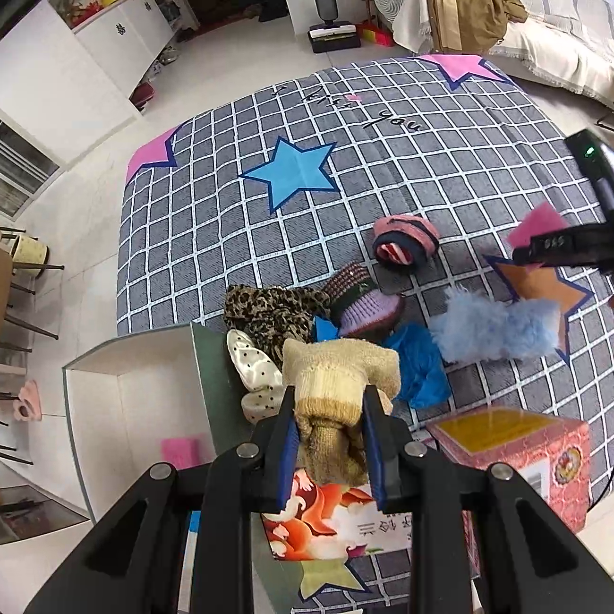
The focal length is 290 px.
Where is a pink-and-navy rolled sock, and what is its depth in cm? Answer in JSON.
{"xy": [405, 236], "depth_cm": 23.9}
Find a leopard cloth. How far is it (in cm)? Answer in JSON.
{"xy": [271, 311], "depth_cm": 26.1}
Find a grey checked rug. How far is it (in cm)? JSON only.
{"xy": [384, 156], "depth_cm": 31.8}
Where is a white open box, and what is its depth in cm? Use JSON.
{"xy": [115, 402], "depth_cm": 28.8}
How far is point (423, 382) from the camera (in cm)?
23.9
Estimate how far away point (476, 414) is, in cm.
23.0
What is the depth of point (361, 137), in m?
0.33
